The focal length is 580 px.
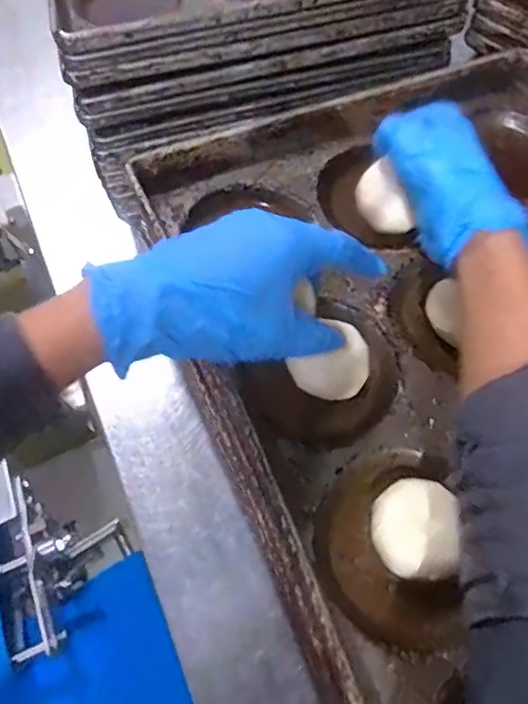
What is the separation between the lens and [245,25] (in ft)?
1.50

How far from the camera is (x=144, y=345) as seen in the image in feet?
0.88

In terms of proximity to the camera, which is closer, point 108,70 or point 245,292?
point 245,292

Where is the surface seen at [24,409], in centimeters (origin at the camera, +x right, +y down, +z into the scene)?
(-11.4, 2.6, 27.0)

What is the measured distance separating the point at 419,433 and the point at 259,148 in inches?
10.39

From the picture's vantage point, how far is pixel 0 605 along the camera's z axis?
0.67 m

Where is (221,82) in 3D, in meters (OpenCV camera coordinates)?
(-0.040, -0.250, 0.507)

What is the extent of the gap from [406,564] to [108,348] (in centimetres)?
19.8

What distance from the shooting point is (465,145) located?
1.150 feet

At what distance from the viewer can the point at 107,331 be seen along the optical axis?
259 mm

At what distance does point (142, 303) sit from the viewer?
0.26 m

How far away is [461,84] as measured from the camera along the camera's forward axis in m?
0.51

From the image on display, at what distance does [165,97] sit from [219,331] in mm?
320

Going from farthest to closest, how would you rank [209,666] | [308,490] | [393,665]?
[209,666]
[308,490]
[393,665]

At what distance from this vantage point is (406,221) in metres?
0.42

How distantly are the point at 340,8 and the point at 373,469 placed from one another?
38.3cm

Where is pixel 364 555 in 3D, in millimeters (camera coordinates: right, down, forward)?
(56, 114, 349)

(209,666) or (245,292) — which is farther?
(209,666)

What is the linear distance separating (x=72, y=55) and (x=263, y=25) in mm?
163

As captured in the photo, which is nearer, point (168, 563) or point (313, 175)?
point (313, 175)

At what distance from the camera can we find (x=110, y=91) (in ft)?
1.56

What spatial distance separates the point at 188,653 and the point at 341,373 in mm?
334

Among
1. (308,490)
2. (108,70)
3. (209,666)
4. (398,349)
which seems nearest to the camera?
(308,490)
